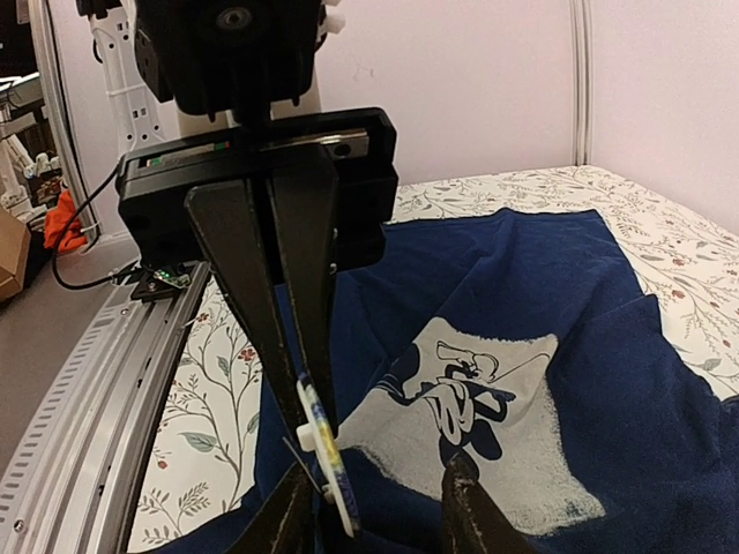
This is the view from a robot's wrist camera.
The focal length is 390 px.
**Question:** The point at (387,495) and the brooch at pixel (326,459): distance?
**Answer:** 13.5 cm

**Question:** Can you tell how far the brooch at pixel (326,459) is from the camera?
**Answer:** 7.8 cm

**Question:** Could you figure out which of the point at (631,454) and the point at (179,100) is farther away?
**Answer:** the point at (631,454)

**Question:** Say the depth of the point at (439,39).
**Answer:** 61.4 cm

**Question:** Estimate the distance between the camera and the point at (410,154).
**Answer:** 71.1 cm

